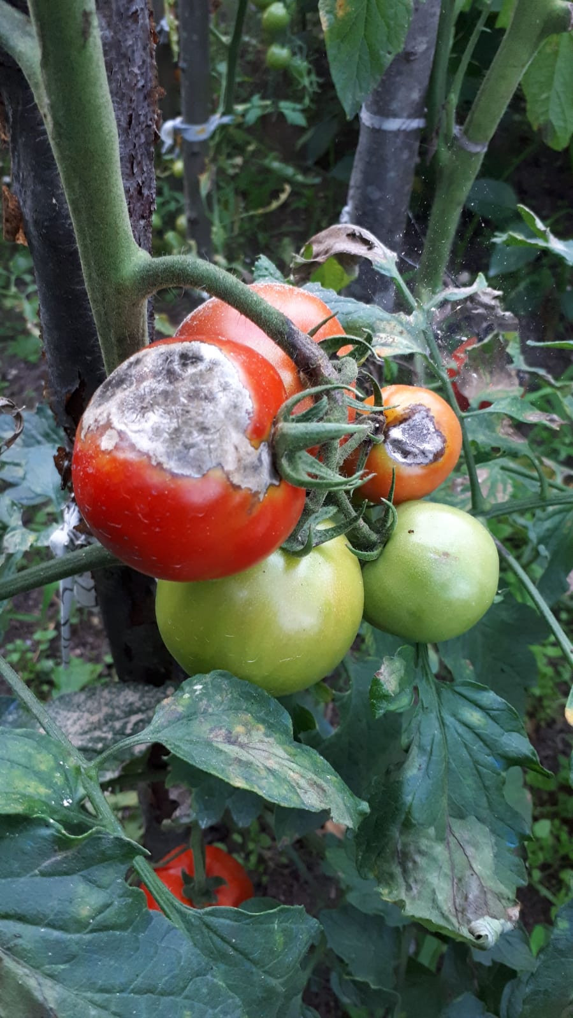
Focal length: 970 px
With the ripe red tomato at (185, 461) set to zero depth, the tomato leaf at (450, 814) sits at 3.8 inches.
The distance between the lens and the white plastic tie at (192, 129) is 29.4 inches.
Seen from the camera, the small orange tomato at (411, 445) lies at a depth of 12.8 inches.
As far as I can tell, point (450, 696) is 13.9 inches from the camera.
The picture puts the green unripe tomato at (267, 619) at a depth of 11.3 inches.
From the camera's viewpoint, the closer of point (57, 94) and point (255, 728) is point (57, 94).
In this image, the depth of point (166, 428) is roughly 9.5 inches.
